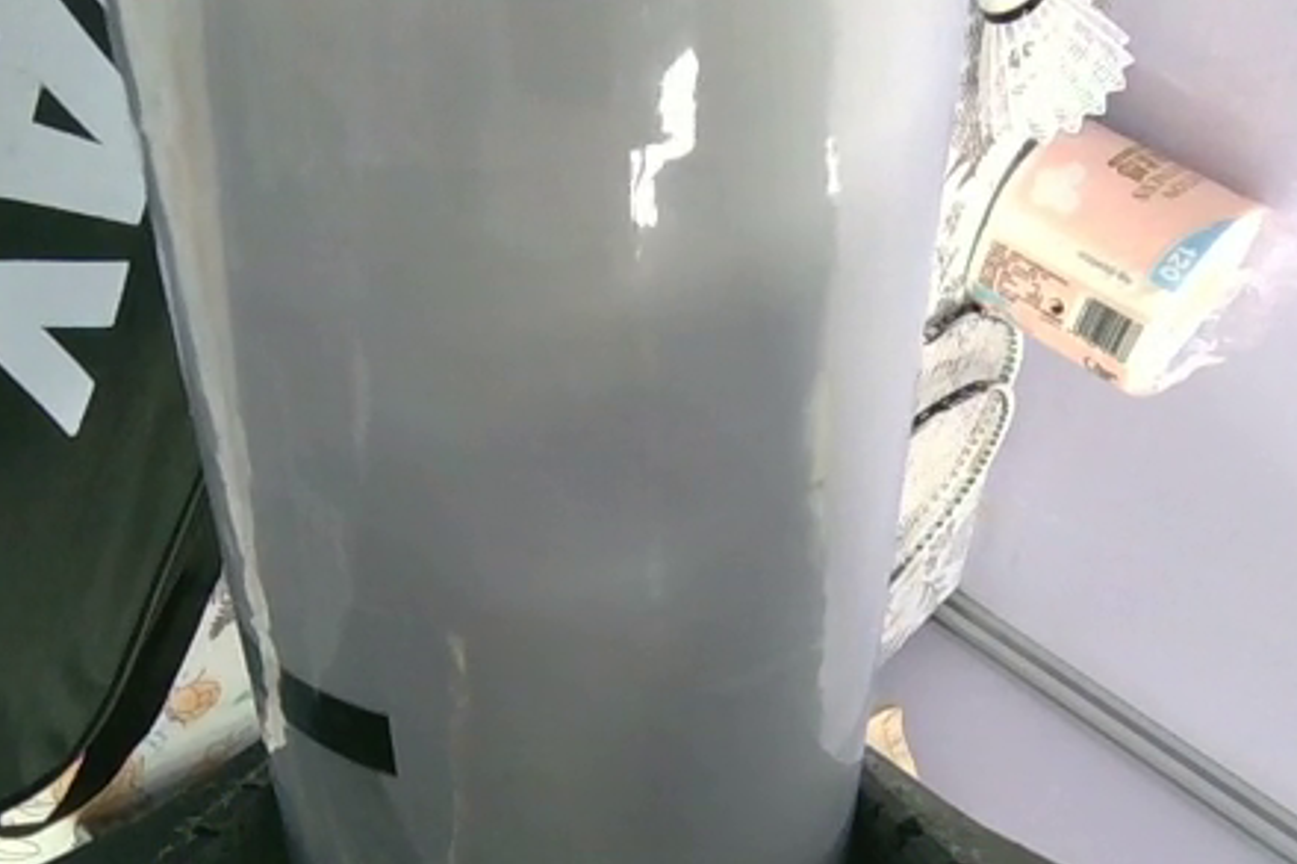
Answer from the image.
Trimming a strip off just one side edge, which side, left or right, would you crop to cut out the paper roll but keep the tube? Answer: right
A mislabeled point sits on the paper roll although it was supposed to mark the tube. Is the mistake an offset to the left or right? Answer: right
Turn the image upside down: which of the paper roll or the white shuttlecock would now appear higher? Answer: the paper roll
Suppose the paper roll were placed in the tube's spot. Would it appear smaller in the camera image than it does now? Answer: no
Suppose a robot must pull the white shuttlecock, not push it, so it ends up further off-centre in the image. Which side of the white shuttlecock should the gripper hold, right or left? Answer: right
